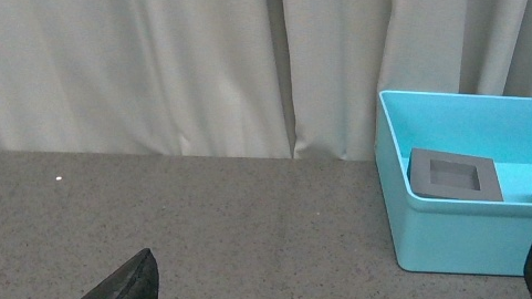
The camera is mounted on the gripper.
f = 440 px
I need to center on the square-recess cube at pixel (x=440, y=174). Shift left or right? right
Does the blue box at pixel (x=440, y=235) lie left or right of the jaws? right
Distance of the square-recess cube at pixel (x=440, y=174) from the lens, in centimetres? Number only. 48.1
